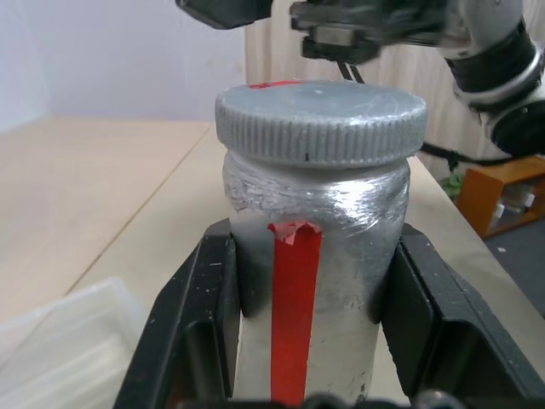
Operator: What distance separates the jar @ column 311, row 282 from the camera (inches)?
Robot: about 2.7 inches
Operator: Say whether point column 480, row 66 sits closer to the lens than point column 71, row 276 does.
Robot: yes
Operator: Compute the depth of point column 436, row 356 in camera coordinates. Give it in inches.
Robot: about 2.5 inches
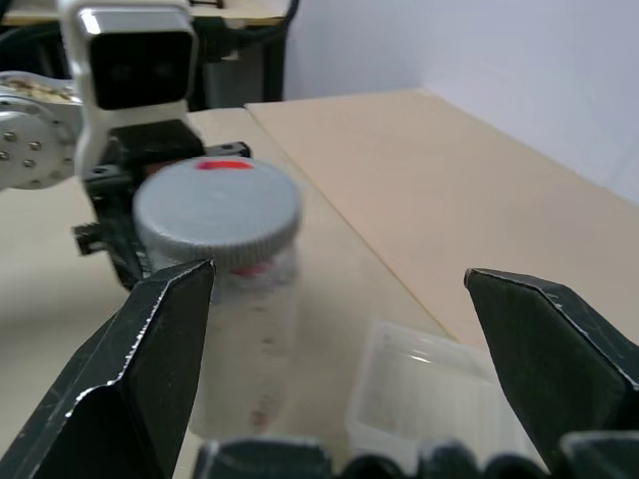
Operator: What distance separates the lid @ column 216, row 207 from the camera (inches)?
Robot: about 4.6 inches
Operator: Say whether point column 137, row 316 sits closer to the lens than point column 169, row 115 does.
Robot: yes
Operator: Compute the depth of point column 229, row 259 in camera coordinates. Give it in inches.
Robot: about 4.4 inches
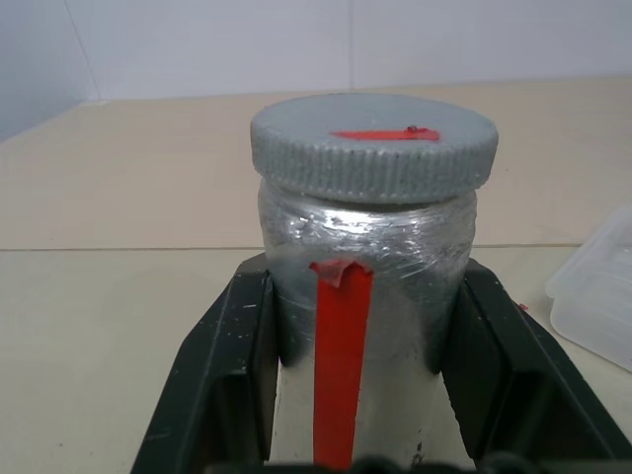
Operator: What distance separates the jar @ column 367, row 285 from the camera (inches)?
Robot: about 2.5 inches
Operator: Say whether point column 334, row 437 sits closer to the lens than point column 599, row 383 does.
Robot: yes
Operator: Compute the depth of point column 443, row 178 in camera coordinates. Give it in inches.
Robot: about 2.3 inches
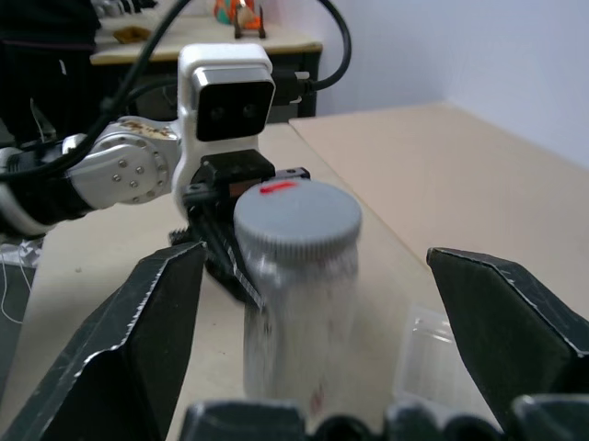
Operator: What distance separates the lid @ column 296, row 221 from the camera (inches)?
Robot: about 5.2 inches
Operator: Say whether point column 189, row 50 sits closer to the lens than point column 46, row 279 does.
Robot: yes
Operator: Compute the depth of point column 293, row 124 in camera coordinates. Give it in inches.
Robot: about 28.5 inches
